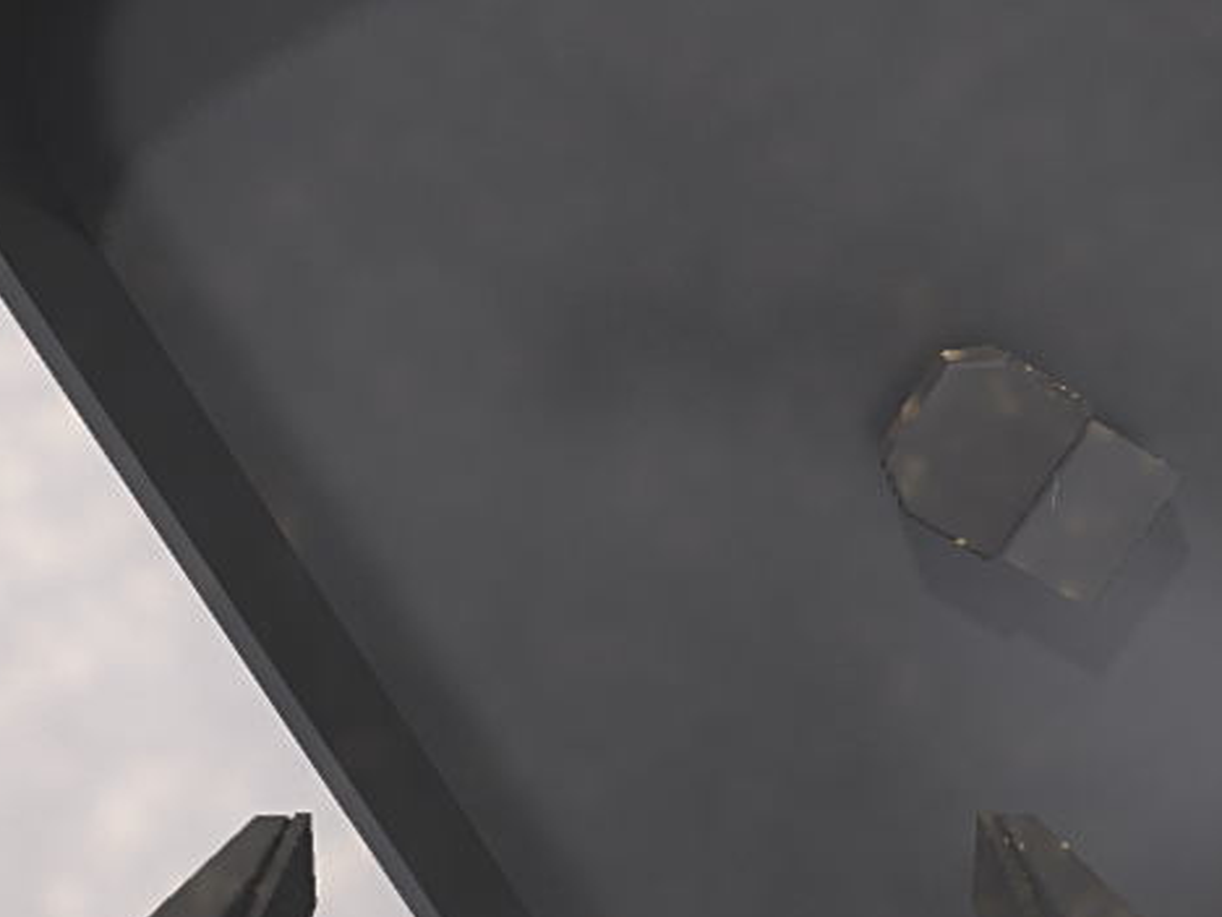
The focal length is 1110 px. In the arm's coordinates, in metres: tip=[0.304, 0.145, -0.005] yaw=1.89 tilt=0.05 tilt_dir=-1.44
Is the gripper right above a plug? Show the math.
Plug: pixel (1022, 471)
Going straight down, the gripper lands at: (672, 545)
Offset right in the image ~ 0.050 m
Offset up in the image ~ 0.017 m
Image right, in the arm's axes = (cos(yaw), sin(yaw)) = (cos(1.89), sin(1.89)) = (-0.314, 0.949)
Image up, in the arm's axes = (-sin(yaw), cos(yaw)) = (-0.949, -0.314)
Move = offset right * image right + offset up * image up = 0.050 * (-0.314, 0.949) + 0.017 * (-0.949, -0.314) = (-0.032, 0.042) m
Target = tip + move = (0.304, 0.145) + (-0.032, 0.042) = (0.272, 0.187) m
Length of the move = sqrt((-0.032)**2 + 0.042**2) = 0.053 m
Lined up (within 0.02 m)? 0.053 >= 0.02, so no
